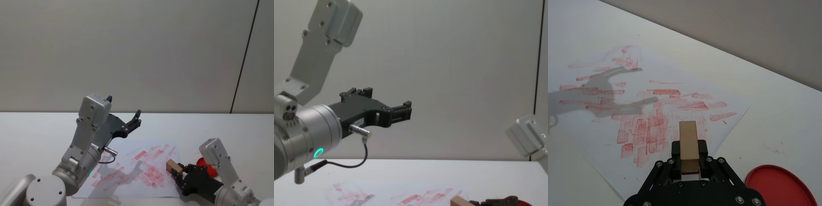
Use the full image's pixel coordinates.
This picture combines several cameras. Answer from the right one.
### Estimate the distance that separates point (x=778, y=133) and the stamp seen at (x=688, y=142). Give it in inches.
5.6

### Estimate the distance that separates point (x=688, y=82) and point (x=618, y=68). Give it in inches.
5.1

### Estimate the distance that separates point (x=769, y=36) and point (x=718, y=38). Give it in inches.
4.4

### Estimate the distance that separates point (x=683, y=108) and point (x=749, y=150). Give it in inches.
4.1

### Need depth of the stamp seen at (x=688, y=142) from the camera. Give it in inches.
6.3

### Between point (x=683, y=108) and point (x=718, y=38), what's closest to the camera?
point (x=683, y=108)

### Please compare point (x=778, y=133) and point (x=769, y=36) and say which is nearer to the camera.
point (x=778, y=133)

